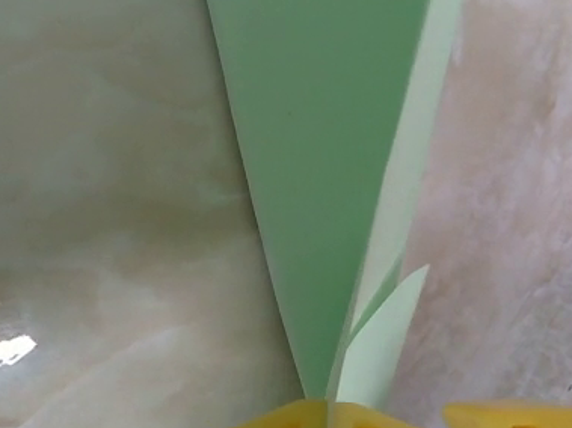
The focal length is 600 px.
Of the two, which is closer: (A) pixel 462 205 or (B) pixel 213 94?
(B) pixel 213 94

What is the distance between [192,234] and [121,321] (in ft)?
0.068

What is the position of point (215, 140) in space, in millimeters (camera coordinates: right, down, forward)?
(-13, -14, 113)

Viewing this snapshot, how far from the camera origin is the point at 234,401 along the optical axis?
0.474 feet

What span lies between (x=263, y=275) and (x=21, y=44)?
72 millimetres

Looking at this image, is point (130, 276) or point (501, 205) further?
point (501, 205)

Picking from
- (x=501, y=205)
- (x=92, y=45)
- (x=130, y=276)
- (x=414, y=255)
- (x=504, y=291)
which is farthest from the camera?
(x=504, y=291)

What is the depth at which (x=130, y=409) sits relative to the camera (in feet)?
0.397

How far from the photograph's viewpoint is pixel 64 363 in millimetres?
106

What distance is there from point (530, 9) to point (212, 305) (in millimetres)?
137

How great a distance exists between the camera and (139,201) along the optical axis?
0.346 feet

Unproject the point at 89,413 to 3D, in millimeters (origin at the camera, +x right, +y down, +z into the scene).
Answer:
(-37, 38, 114)

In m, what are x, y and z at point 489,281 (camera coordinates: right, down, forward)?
(0.085, 0.028, 0.243)

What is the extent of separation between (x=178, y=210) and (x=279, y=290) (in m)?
0.035

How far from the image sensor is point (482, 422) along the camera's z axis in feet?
0.430

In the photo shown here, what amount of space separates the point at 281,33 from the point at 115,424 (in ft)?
0.271

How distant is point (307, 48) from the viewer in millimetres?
115

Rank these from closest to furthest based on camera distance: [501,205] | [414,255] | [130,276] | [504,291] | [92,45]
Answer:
[92,45], [130,276], [414,255], [501,205], [504,291]

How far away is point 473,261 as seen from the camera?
0.727 feet

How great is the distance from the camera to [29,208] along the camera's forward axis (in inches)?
3.62

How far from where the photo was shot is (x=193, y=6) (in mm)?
99

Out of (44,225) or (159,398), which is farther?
(159,398)

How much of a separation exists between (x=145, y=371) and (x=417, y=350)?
0.398 ft
